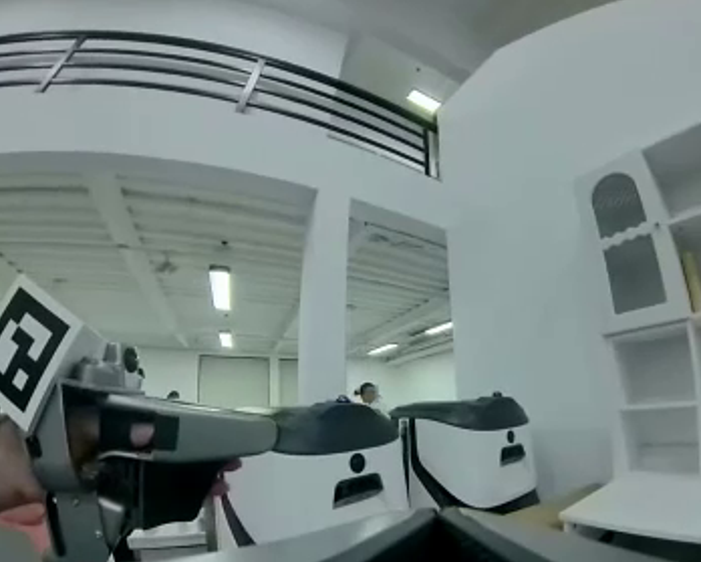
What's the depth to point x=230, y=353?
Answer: The camera sees point x=230, y=353 at a depth of 5.635 metres.
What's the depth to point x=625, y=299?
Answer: The camera sees point x=625, y=299 at a depth of 0.725 metres.
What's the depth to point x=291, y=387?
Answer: The camera sees point x=291, y=387 at a depth of 5.578 metres.
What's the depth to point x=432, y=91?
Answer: The camera sees point x=432, y=91 at a depth of 3.956 metres.
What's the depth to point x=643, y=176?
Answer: The camera sees point x=643, y=176 at a depth of 0.741 metres.
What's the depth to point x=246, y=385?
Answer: The camera sees point x=246, y=385 at a depth of 5.444 metres.
